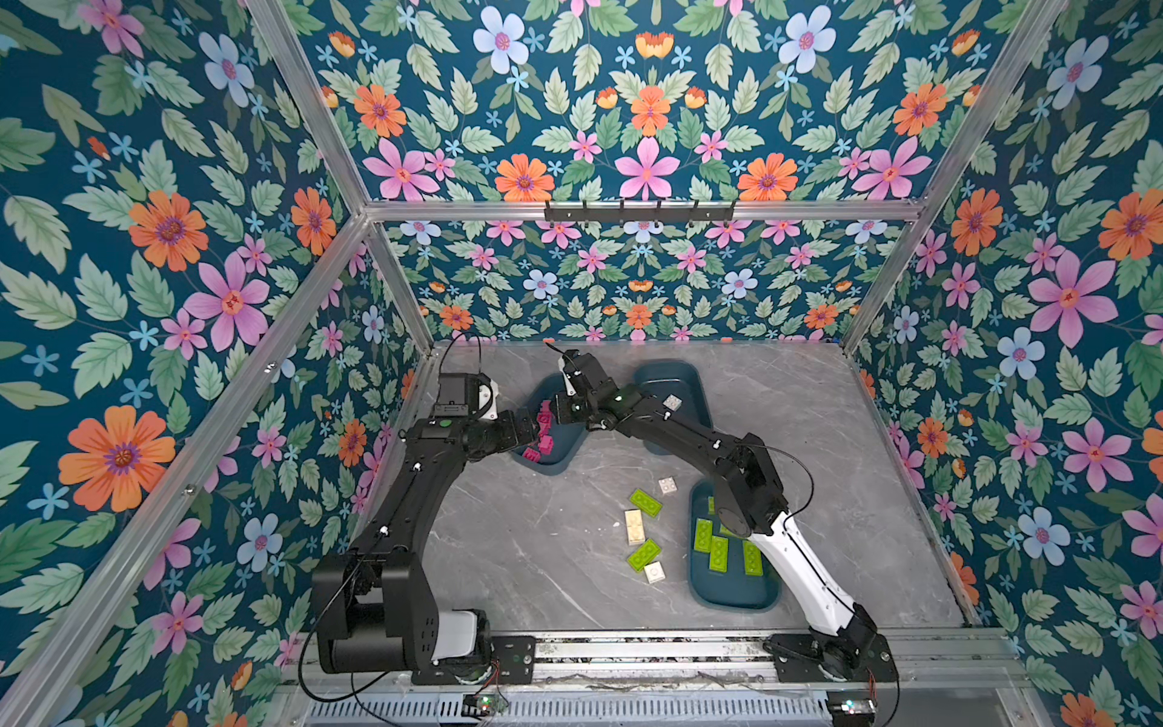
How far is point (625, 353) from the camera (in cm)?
121.1
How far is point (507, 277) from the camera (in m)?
1.10
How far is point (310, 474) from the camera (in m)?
0.82
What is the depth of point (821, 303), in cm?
116.5
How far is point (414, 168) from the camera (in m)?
0.88
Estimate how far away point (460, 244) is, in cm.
102.2
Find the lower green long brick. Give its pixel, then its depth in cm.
(649, 549), 87.0 cm
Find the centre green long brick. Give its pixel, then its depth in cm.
(704, 534), 88.4 cm
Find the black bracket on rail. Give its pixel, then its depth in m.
(622, 215), 0.933 m
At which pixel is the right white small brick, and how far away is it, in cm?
(667, 486), 95.0 cm
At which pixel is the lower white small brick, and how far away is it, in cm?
(654, 572), 83.7 cm
